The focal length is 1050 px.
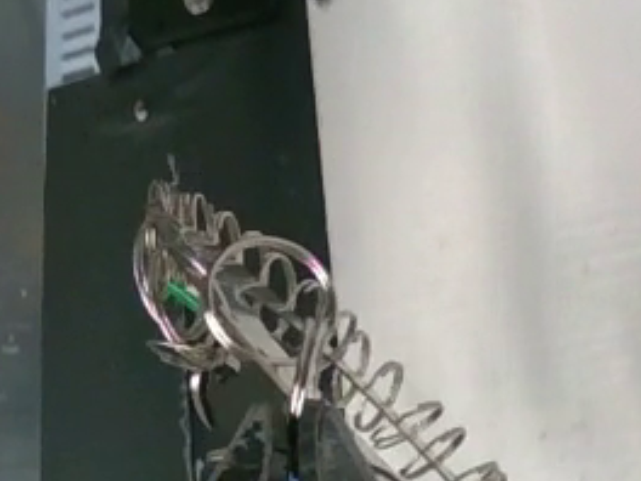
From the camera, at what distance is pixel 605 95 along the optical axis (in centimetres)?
39.0

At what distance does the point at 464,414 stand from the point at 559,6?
0.162 meters

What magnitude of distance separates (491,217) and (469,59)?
6.7 centimetres

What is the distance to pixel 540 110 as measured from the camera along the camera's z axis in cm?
39.6

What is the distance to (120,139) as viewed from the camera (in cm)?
45.6

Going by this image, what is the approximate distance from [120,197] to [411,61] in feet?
0.439

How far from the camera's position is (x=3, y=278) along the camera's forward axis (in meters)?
0.452

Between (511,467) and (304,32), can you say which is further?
(304,32)

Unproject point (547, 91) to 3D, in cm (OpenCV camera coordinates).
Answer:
(8.5, -5.6, 39.8)

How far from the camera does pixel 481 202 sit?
1.283 feet

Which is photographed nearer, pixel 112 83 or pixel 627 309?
pixel 627 309

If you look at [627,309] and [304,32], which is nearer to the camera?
[627,309]

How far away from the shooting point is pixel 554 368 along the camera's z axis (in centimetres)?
36.0

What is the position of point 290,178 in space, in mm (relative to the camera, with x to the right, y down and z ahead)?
(-12, -24, 422)

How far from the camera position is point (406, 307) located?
0.386 meters

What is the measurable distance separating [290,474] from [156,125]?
352 mm

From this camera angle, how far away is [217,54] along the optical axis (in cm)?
45.4

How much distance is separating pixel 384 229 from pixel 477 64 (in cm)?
7.4

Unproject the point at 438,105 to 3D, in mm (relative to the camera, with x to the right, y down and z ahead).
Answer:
(45, -52, 411)

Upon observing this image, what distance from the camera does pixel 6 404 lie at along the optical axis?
1.409ft

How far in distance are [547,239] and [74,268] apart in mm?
196
